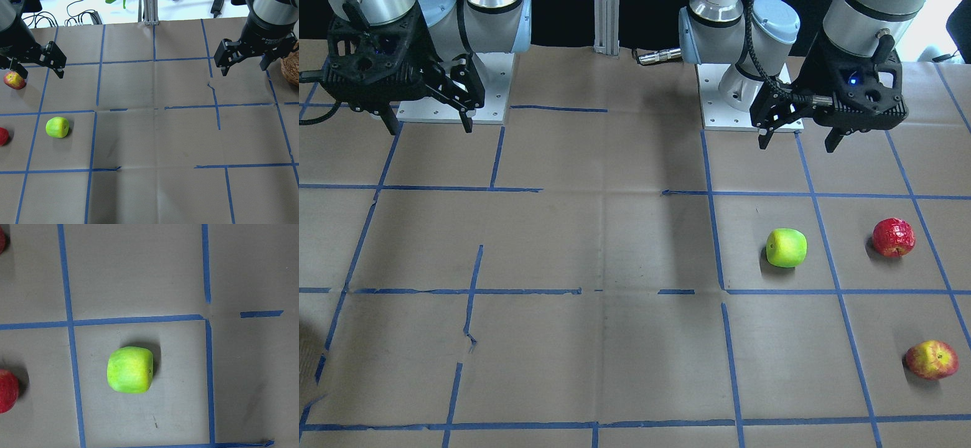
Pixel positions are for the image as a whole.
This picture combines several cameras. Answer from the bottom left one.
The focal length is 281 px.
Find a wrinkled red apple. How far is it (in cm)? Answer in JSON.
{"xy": [4, 391], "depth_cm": 45.8}
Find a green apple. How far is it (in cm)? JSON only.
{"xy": [131, 370], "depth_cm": 43.2}
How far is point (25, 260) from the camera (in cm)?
47.4
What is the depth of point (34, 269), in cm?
47.6
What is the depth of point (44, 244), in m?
0.47
